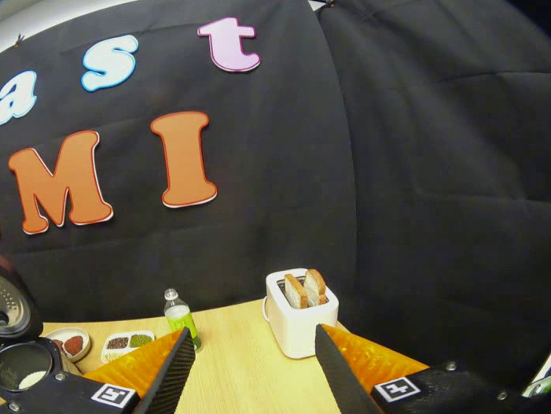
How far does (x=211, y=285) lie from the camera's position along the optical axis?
760mm

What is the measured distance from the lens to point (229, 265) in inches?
30.17

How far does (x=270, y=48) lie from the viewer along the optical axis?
27.40 inches

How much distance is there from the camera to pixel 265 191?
0.764 m

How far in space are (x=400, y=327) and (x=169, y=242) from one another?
858 mm

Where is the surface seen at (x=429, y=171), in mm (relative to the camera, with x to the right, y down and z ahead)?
(446, -118, 621)

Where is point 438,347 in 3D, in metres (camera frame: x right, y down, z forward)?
(0.568, 0.512, 0.584)

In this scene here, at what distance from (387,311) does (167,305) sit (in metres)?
0.742

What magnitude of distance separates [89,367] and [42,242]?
1.590 feet

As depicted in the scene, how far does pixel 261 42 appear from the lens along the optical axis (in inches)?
26.91

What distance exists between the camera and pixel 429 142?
1.972ft

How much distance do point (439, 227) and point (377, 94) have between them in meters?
0.505

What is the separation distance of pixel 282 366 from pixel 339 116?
0.851 m

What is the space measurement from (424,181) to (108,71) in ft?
3.348

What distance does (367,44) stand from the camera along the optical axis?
660mm

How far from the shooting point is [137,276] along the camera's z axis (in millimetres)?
679

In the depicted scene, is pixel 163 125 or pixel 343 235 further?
pixel 343 235

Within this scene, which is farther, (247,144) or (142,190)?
(247,144)

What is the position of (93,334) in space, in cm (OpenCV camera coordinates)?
(-57.1, 45.8, 54.5)

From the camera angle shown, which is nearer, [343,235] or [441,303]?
[441,303]

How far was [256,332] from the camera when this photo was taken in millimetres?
579
